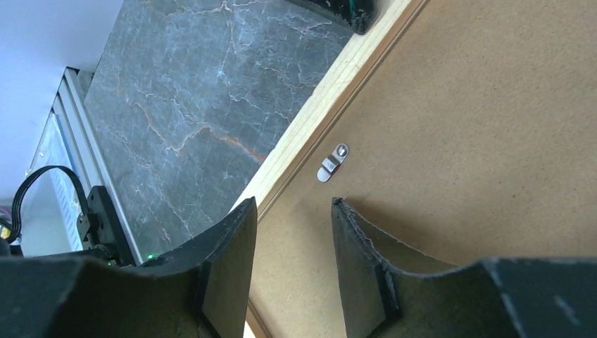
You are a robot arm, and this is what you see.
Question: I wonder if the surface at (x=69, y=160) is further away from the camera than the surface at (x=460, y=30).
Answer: Yes

